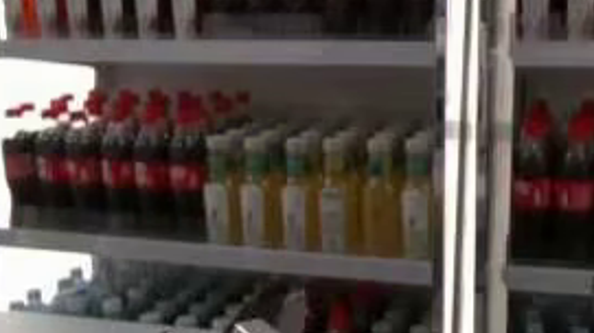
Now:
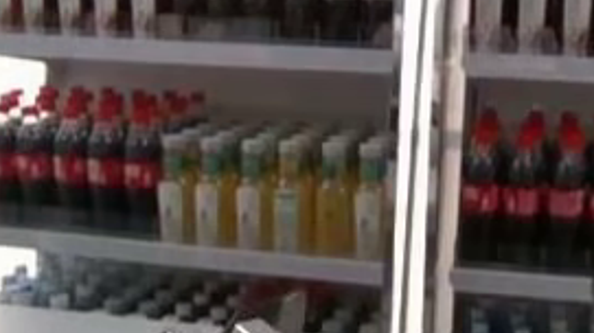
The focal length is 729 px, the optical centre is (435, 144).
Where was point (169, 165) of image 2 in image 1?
[214, 166]
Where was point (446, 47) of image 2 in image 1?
[491, 36]
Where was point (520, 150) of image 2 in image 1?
[572, 141]
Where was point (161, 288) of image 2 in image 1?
[211, 290]
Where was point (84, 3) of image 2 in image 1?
[126, 6]
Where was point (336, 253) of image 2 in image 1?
[385, 252]
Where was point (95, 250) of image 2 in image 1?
[146, 253]
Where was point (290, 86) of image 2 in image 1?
[335, 82]
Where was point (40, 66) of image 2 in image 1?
[89, 71]
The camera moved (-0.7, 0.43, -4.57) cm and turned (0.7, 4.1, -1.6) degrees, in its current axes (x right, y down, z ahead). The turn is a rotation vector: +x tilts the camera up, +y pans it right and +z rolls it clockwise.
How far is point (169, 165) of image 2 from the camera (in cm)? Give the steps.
In image 1: (214, 166)
Lens distortion: small
With the camera's turn undone = (214, 166) rotated by (-0.7, -4.1, 1.6) degrees = (155, 169)
Parallax in x = 155 − 169 = -14 px
Pixels from centre = 155 − 435 = -280 px
Depth = (focal length × move right − pixels from centre × move ahead) / parallax = (729 × (-0.7) − (-280) × (-4.57)) / (-14) = (-510.3 − 1279.6) / (-14) = -1789.9 / (-14) = 127.9 cm
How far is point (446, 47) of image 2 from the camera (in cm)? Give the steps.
In image 1: (491, 36)
Lens distortion: small
With the camera's turn undone = (491, 36) rotated by (-0.7, -4.1, 1.6) degrees = (442, 46)
Parallax in x = 442 − 446 = -4 px, too small to triangulate
Depth by eye ≈ 118.3 cm
